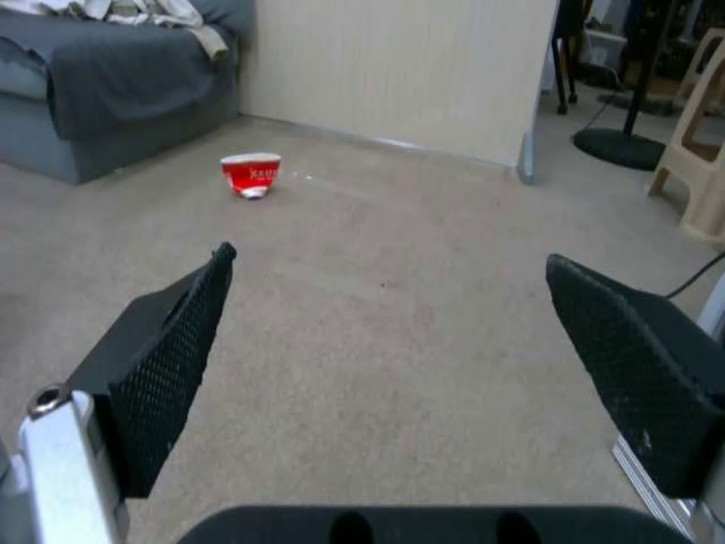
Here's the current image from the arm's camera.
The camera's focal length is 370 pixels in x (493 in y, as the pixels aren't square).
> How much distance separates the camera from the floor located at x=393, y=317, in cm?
68.0cm
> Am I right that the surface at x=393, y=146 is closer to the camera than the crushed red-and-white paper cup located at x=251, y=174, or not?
no
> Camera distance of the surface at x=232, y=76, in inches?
56.2in
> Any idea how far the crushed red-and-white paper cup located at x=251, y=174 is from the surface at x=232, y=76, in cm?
61.4cm
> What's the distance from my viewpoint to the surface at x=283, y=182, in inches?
43.6in
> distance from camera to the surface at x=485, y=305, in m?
0.725m
